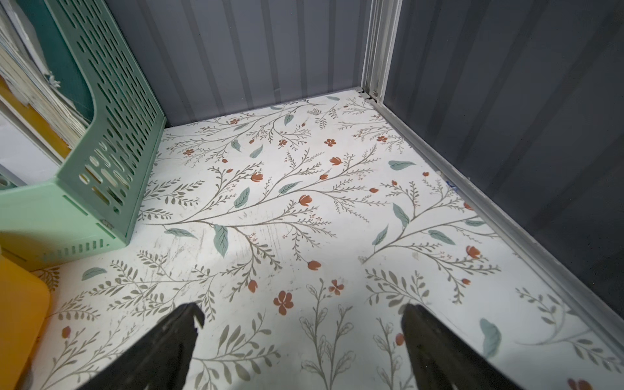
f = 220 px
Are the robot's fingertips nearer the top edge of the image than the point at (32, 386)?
Yes.
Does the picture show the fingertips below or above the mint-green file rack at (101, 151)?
Below.
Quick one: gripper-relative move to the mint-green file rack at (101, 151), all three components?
8.1 in to the left / 0.9 in up / 6.0 in forward.
